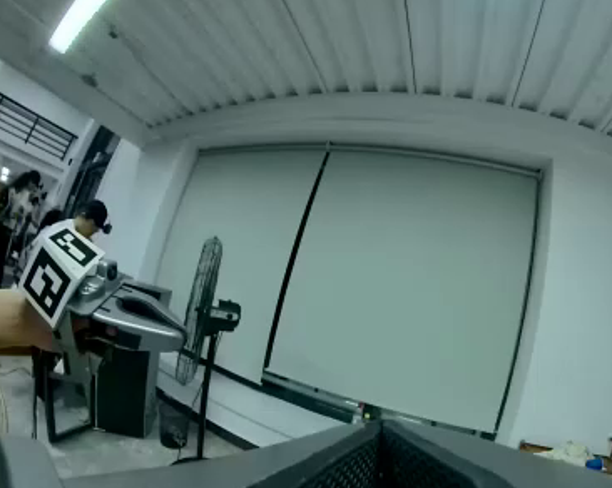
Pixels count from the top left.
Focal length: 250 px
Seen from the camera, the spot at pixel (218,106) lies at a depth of 279.3 cm.
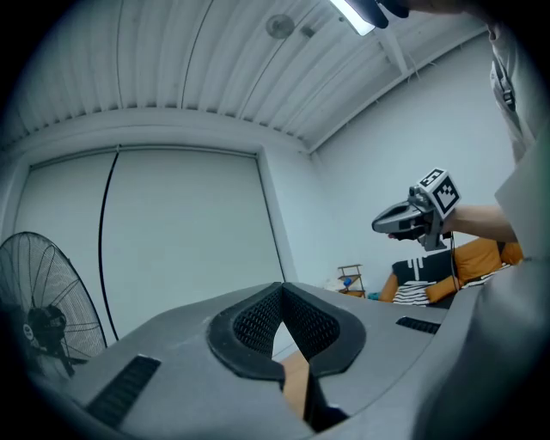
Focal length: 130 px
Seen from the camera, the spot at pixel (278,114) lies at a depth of 147.9 cm.
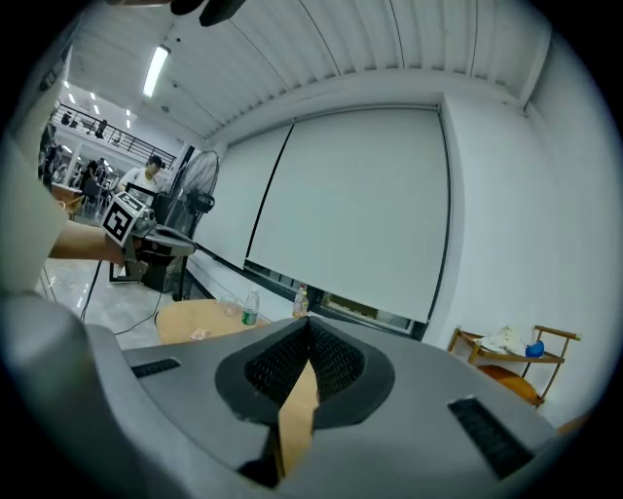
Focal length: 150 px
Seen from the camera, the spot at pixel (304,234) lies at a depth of 130.3 cm.
